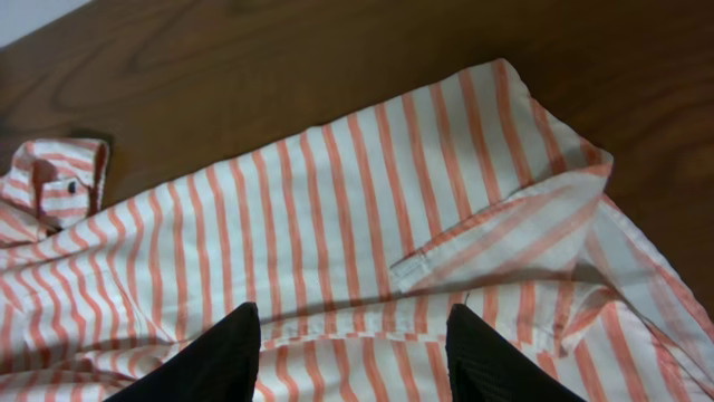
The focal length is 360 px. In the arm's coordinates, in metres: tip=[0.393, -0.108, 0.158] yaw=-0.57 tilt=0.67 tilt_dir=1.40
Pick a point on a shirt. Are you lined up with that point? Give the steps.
Shirt: pixel (427, 206)
Going straight down, the gripper lands at: (424, 292)
Gap right in the picture ~ 0.003 m
Gap up in the picture ~ 0.060 m
Picture right, in the arm's axes = (cos(yaw), sin(yaw)) = (cos(-0.57), sin(-0.57)) = (0.842, -0.540)
Picture up, in the arm's axes = (-sin(yaw), cos(yaw)) = (0.540, 0.842)
Move = gap right * picture right + gap up * picture up = 0.003 * (0.842, -0.540) + 0.060 * (0.540, 0.842) = (0.035, 0.049) m
New position = tip + move = (0.393, -0.108) + (0.035, 0.049) = (0.428, -0.059) m
Distance to move = sqrt(0.035**2 + 0.049**2) = 0.060 m
Lined up (within 0.02 m)? 0.060 >= 0.02, so no
